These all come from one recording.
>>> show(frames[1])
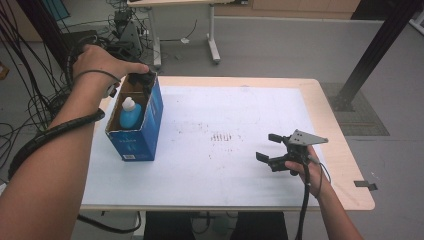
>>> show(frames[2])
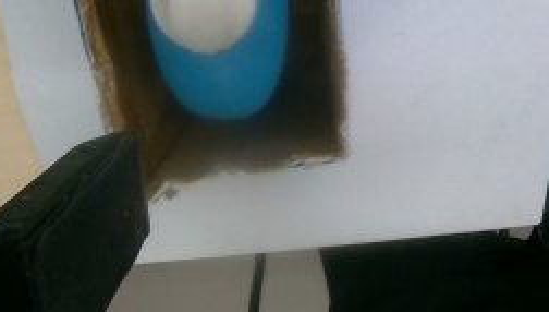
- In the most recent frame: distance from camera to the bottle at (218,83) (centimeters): 18.3
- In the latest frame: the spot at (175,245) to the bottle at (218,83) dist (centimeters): 27.0
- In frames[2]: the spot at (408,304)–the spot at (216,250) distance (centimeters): 22.7
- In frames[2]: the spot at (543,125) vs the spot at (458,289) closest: spot at (543,125)
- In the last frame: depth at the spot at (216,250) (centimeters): 42.5
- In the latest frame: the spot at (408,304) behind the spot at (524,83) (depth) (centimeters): 15.9
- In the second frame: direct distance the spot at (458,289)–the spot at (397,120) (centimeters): 23.9
